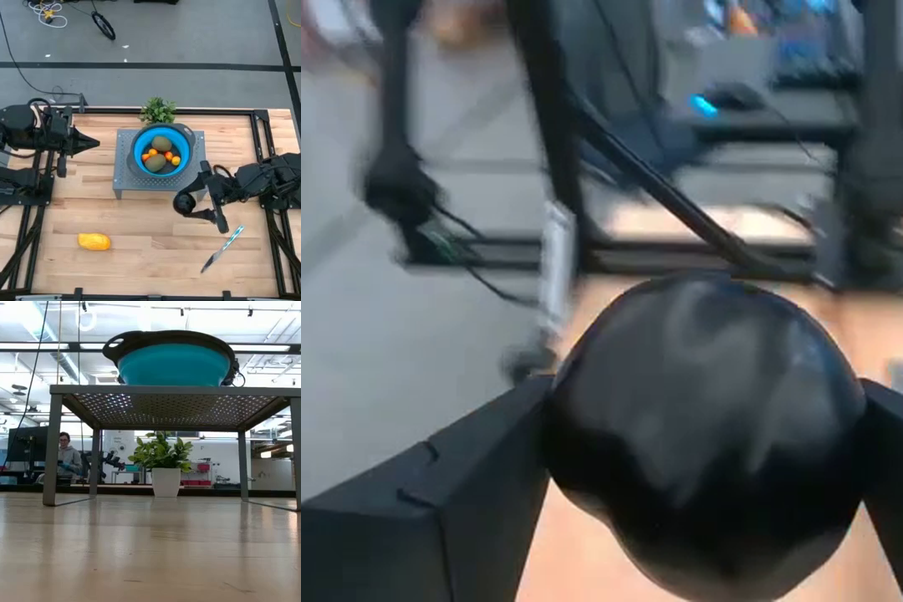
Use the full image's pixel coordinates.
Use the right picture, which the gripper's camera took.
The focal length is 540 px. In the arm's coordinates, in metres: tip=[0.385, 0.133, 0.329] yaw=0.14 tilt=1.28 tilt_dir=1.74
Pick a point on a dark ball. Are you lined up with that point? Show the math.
Dark ball: pixel (703, 425)
Spot straight below the gripper: (710, 396)
Offset right in the picture ≈ -0.002 m
Offset up in the picture ≈ -0.024 m
Picture right, in the arm's axes = (cos(yaw), sin(yaw)) = (cos(0.14), sin(0.14)) = (0.990, 0.140)
Picture up, in the arm's axes = (-sin(yaw), cos(yaw)) = (-0.140, 0.990)
Move = offset right × picture right + offset up × picture up = -0.002 × (0.990, 0.140) + (-0.024) × (-0.140, 0.990) = (0.001, -0.024) m
Target = tip + move = (0.385, 0.133) + (0.001, -0.024) = (0.386, 0.109) m
Distance to move = √(0.001² + (-0.024)²) = 0.024 m
Lined up (within 0.02 m)? 0.024 ≥ 0.02, so no
